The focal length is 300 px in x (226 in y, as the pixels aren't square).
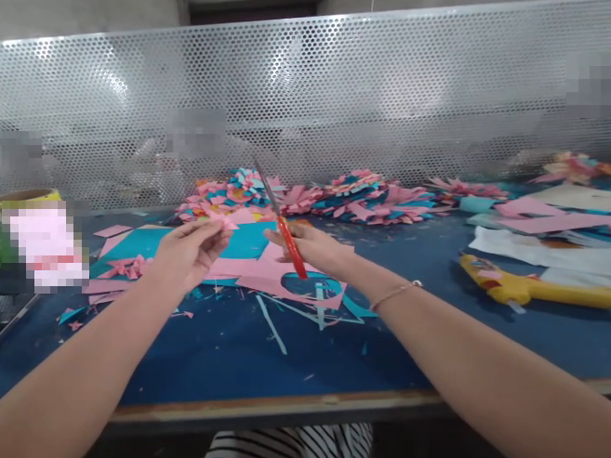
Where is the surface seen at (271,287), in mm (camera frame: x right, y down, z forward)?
(-45, 101, 403)

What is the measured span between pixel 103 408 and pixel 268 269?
0.919ft

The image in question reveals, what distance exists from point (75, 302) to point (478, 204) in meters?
0.760

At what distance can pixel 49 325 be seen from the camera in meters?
0.284

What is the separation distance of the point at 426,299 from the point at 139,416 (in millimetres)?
274

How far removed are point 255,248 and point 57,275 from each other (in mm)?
317

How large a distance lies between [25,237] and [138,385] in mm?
315

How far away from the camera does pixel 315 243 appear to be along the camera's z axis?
1.136 feet

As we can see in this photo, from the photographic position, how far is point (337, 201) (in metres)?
0.699

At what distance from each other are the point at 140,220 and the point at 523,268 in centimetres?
66.3

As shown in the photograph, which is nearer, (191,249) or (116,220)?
(191,249)

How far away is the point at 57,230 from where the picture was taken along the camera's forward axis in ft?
1.199

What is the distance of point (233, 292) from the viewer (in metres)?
0.387

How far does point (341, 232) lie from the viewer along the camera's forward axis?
1.993 ft

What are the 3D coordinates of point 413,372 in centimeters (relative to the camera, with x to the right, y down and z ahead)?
(8.5, 16.3, 30.8)

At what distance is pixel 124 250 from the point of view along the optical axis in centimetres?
47.1

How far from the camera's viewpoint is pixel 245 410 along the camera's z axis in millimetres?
251

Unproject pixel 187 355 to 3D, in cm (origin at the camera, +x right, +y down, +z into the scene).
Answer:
(-11.3, 16.5, 28.0)

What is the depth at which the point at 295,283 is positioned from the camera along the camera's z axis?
0.419 meters
